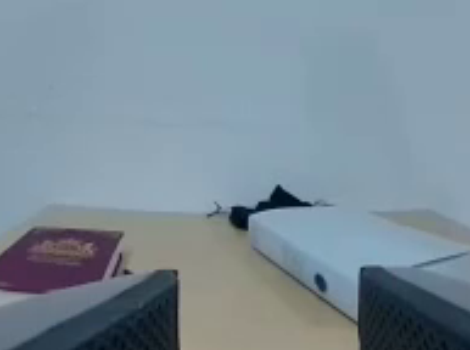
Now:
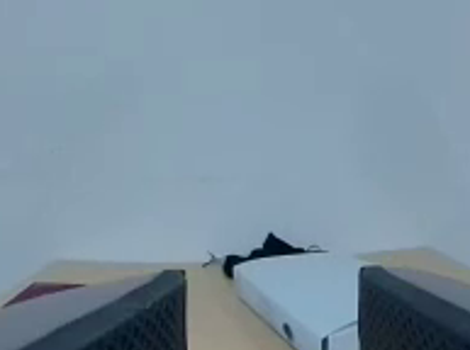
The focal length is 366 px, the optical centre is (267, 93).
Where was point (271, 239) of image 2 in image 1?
[278, 191]
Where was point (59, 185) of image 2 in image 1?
[57, 126]
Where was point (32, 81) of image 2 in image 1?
[33, 13]
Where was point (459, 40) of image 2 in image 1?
out of view
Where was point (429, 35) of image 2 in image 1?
[447, 0]
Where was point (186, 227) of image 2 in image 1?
[186, 173]
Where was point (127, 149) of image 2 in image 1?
[133, 90]
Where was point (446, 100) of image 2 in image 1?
[458, 67]
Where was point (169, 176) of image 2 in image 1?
[176, 121]
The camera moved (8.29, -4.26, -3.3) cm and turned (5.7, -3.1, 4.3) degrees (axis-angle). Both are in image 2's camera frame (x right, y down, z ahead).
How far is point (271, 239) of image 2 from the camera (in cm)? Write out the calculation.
Same point in image 1: (278, 191)
Lens distortion: too large to triangulate
Depth by eye ≈ 88.5 cm
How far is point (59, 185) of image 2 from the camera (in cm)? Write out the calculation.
Same point in image 1: (57, 126)
Lens distortion: too large to triangulate
Depth by eye ≈ 85.2 cm
